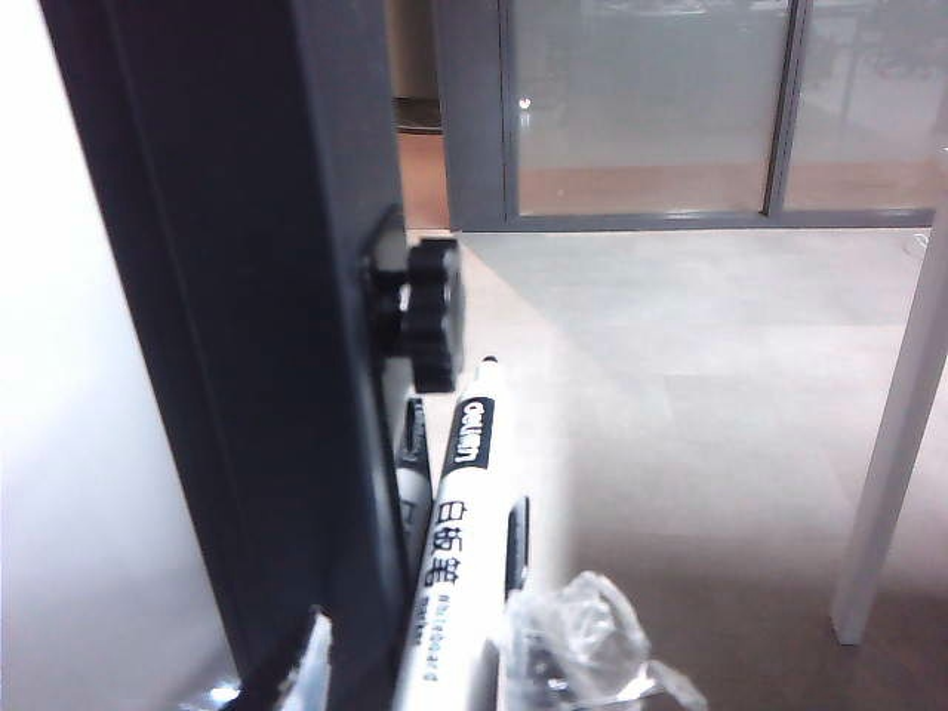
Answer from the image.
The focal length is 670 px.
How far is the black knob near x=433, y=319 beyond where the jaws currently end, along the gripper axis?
0.013 m
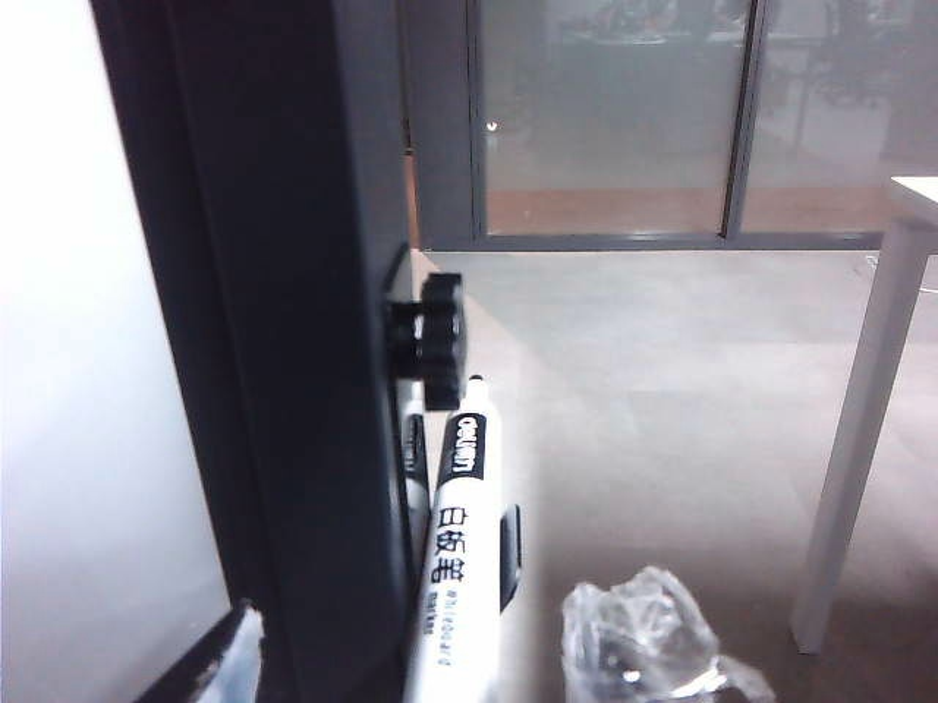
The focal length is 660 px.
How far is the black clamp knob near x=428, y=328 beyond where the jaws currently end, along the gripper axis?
0.022 m
